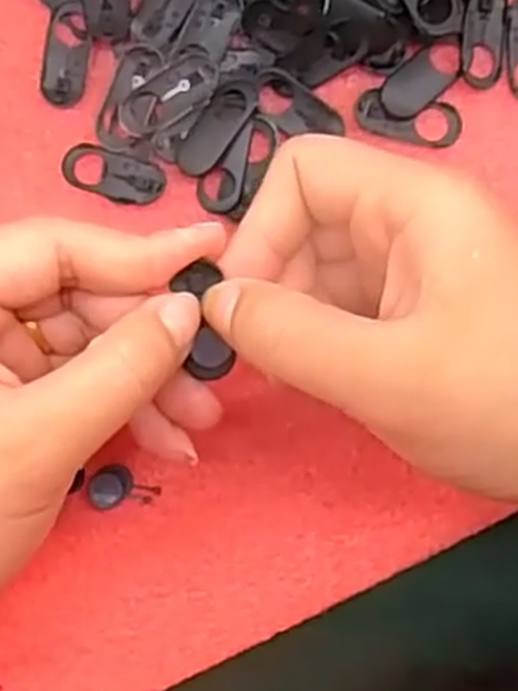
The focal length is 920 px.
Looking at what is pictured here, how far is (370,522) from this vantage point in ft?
0.933

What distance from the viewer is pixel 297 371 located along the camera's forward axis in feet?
0.680

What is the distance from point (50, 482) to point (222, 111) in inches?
5.05

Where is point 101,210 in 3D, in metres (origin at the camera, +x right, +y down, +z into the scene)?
(-0.048, -0.041, 0.278)

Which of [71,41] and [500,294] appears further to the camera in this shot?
[71,41]

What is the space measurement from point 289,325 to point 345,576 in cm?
10.9

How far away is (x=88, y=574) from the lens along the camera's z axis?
0.282m

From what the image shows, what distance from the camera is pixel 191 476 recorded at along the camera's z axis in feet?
0.928

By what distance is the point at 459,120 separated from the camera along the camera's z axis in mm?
282

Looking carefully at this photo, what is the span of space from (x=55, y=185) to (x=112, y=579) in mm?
123

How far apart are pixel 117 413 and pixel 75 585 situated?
9.8cm

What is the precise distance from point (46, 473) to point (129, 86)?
128 millimetres

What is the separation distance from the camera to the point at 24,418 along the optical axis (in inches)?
7.86

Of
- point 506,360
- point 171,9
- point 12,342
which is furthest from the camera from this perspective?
point 171,9

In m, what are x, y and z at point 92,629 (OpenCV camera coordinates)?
(-0.051, 0.088, 0.283)

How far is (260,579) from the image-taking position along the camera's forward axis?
0.284 m

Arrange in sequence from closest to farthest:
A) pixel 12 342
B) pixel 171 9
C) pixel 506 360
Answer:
pixel 506 360 → pixel 12 342 → pixel 171 9

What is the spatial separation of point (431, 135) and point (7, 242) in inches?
5.34

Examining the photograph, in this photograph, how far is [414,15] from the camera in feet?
0.887

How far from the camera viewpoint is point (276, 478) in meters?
0.284

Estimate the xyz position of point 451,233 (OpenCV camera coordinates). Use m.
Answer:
(0.043, -0.025, 0.212)

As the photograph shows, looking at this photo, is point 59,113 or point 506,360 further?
point 59,113

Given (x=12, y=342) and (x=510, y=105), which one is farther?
(x=510, y=105)
